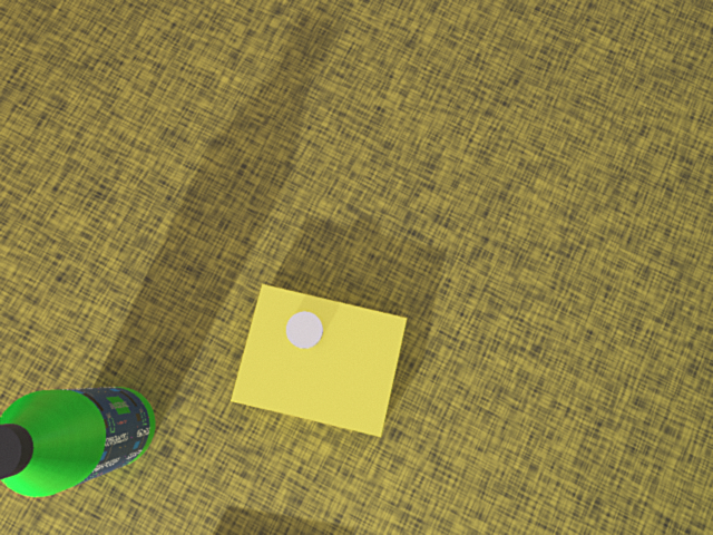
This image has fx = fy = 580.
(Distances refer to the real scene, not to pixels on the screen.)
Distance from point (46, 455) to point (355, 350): 228 mm
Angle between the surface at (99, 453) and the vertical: 0°
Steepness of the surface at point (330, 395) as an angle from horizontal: 0°
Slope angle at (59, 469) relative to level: 60°
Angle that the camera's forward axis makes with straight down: 11°
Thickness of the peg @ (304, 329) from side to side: 29 mm
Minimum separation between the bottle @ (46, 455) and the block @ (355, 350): 72 mm
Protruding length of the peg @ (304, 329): 13 mm
